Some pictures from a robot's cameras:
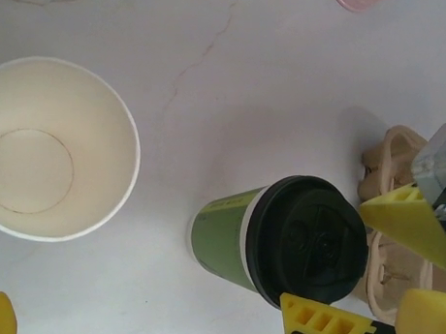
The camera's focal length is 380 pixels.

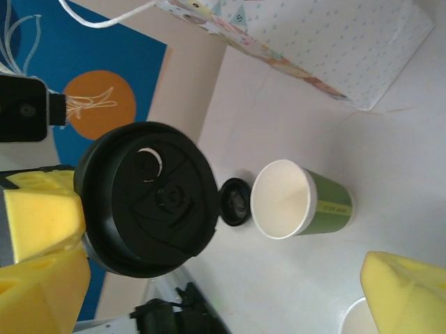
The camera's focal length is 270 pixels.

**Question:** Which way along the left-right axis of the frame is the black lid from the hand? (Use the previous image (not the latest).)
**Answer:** right

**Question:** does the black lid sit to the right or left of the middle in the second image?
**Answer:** left

